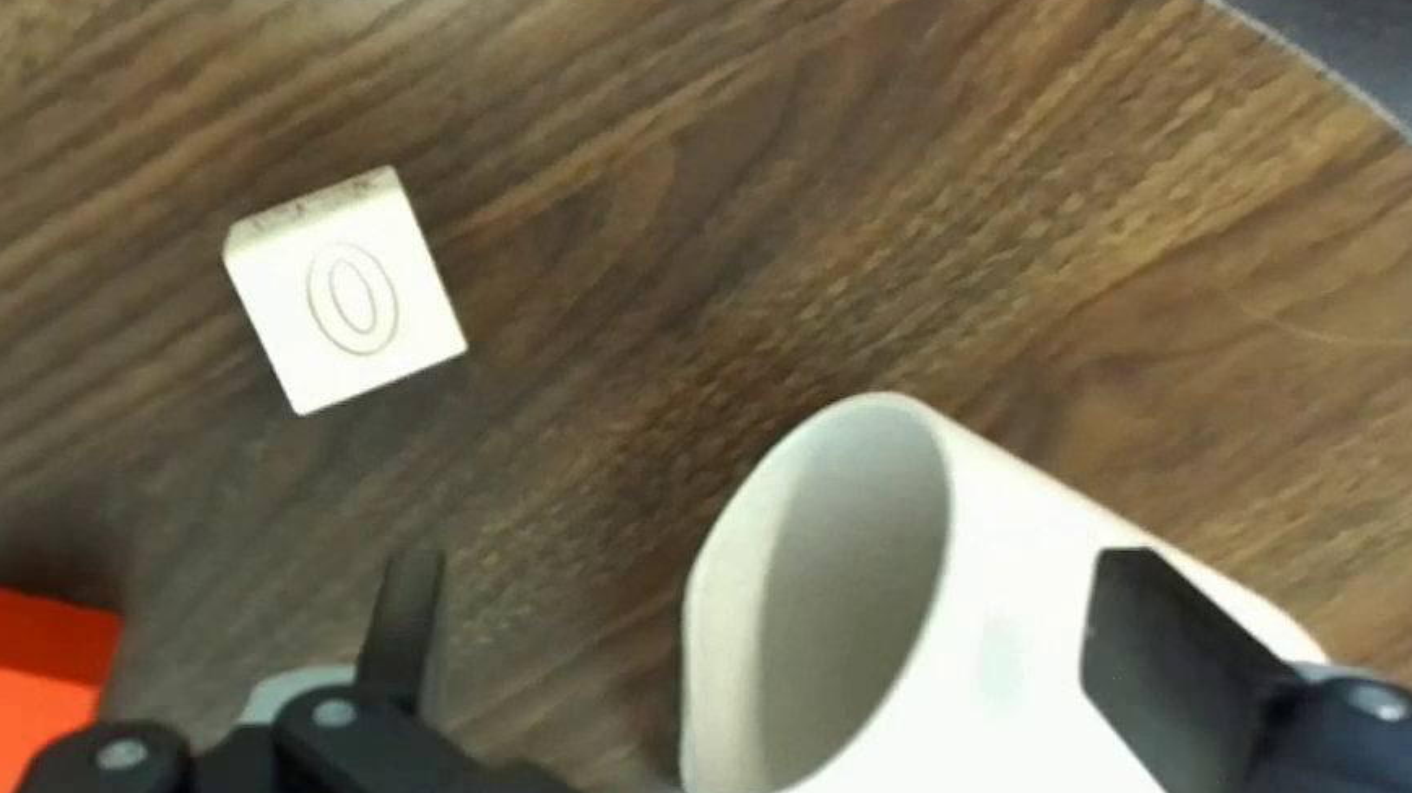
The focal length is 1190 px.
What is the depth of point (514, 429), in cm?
24.1
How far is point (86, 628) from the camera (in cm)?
22.5
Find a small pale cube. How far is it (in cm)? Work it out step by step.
Location: (327, 259)
Opposite edges: (253, 326), (429, 256)
Size in the image = sqrt((429 - 253)^2 + (326 - 256)^2) = 189 px
Physical size: about 3.2 cm
Depth = focal length * physical size / size in the image = 1190 * 3.2 / 189 = 20.1 cm
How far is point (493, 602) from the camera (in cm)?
25.3
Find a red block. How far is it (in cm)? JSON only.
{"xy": [17, 654], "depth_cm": 20.9}
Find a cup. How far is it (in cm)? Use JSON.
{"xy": [899, 735], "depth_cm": 18.1}
